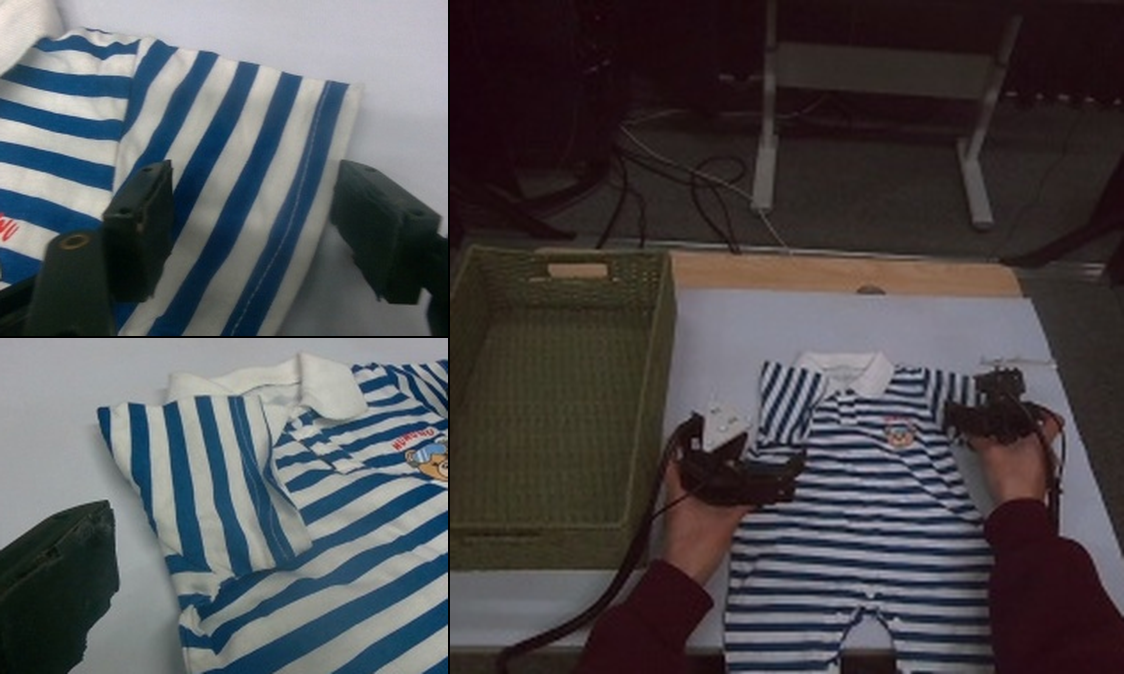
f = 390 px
I need to know if the bear badge @ (438, 457) is closer than 20 in to the camera.
Options: Yes | No
Answer: Yes
Between the spot at pixel (66, 413) and the spot at pixel (310, 655), which is nearer the lens?
Options: the spot at pixel (310, 655) | the spot at pixel (66, 413)
Answer: the spot at pixel (310, 655)
From where this photo was taken, how far away is the white collar @ (320, 378)?
Options: 16.7 in | 10.6 in
Answer: 10.6 in
In terms of depth, which comes first from the camera: the spot at pixel (327, 445) or the spot at pixel (13, 495)?
Options: the spot at pixel (327, 445) | the spot at pixel (13, 495)
Answer: the spot at pixel (13, 495)
So how far is the white collar @ (320, 378) from the spot at pixel (310, 655)?
Options: 0.8 in | 8.0 in | 3.7 in | 1.8 in
Answer: 8.0 in
Guess how far the spot at pixel (360, 539) is from the lens.
Options: 4.0 in | 7.1 in | 1.2 in | 2.2 in
Answer: 7.1 in
Give me the depth of the spot at pixel (118, 459).
Options: 3.6 in | 7.6 in
Answer: 7.6 in
Say the depth of the spot at pixel (354, 543).
Options: 12.0 in | 7.0 in
Answer: 7.0 in
